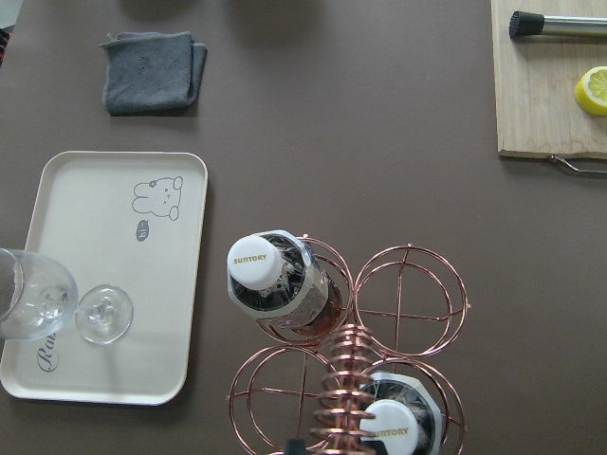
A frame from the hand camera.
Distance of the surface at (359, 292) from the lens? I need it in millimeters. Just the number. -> 524
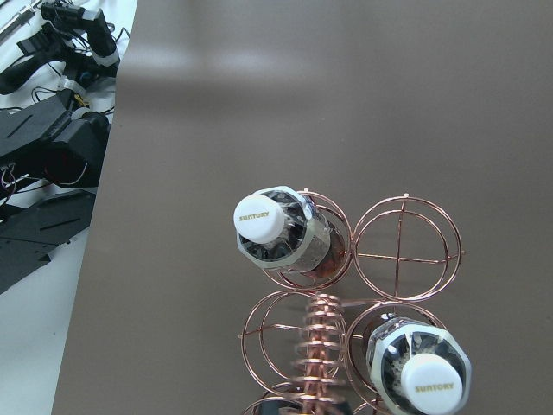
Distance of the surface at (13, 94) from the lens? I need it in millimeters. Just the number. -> 692
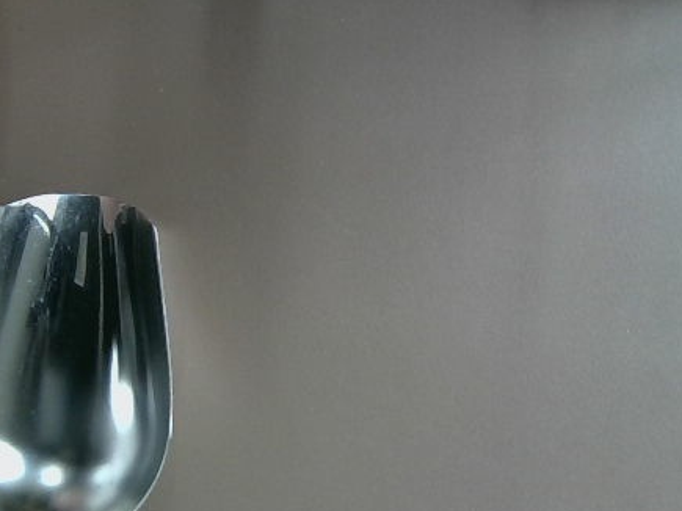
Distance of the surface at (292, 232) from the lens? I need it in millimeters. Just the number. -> 332
